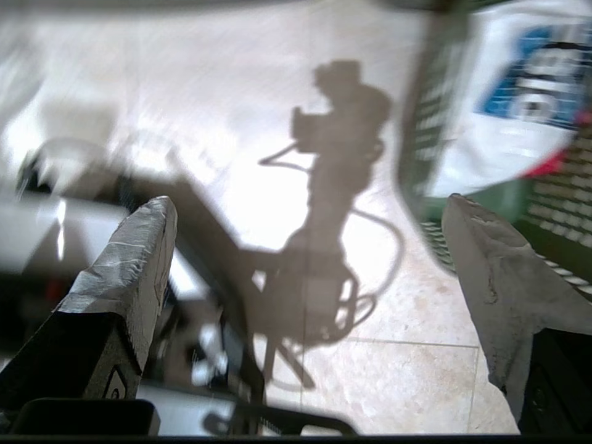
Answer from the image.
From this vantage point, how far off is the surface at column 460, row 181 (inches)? From where the picture was taken, the surface at column 460, row 181 is about 26.6 inches away.
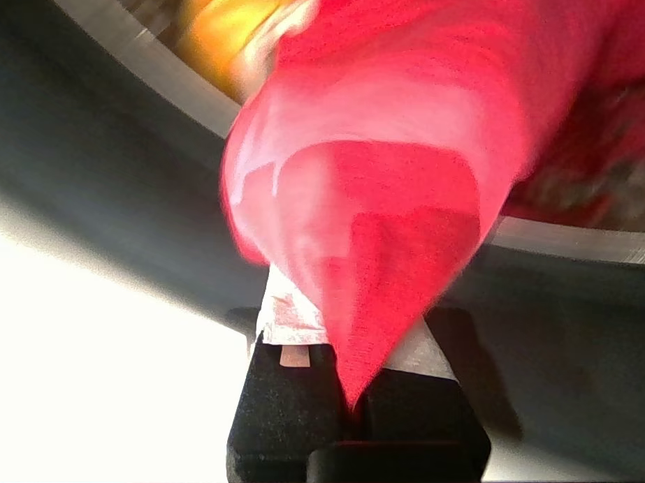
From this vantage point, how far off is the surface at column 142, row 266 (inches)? From where the picture was taken, the surface at column 142, row 266 is about 8.7 inches away.
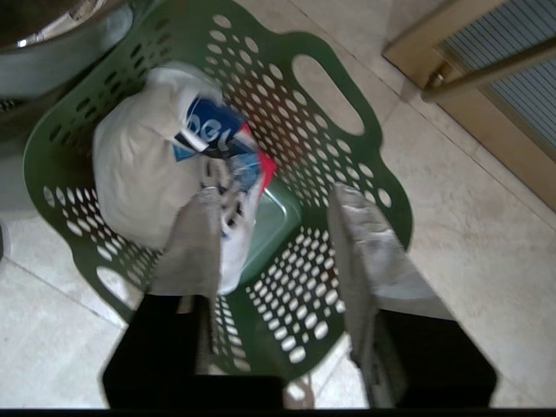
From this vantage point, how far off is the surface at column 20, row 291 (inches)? From where the picture was taken, the surface at column 20, row 291 is about 24.4 inches away.
